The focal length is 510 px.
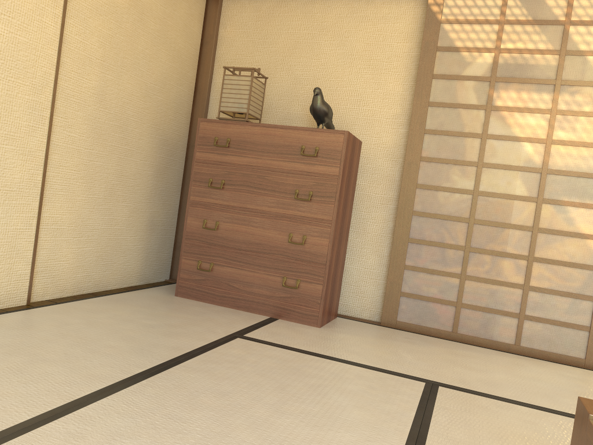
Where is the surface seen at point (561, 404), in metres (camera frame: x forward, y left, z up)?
(2.27, -1.17, -0.81)

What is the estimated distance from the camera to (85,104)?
2.95m

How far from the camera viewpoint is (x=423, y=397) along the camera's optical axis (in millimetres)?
2110

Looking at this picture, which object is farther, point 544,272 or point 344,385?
point 544,272

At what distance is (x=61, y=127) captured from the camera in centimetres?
280

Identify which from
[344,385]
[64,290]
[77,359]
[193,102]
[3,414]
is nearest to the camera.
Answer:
[3,414]

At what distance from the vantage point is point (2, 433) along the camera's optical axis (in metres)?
1.37

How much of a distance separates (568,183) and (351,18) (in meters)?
1.83

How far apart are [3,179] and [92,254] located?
0.82m

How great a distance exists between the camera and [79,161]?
9.72 ft

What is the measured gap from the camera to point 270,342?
2.61 m

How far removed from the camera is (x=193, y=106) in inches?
158

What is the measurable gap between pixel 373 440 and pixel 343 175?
5.71 ft

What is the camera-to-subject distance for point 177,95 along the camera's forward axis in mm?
3785

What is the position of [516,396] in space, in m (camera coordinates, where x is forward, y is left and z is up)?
(2.31, -0.99, -0.78)

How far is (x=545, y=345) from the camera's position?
3.12 meters

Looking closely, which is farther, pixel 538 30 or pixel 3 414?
pixel 538 30

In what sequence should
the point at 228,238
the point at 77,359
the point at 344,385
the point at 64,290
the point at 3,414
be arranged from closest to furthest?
the point at 3,414
the point at 77,359
the point at 344,385
the point at 64,290
the point at 228,238

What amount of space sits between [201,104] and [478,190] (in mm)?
2146

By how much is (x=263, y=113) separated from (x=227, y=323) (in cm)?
170

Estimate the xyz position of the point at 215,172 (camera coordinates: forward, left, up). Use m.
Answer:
(3.33, 0.52, 0.32)

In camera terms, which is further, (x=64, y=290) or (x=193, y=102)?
(x=193, y=102)

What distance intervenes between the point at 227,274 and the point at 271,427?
5.67 feet
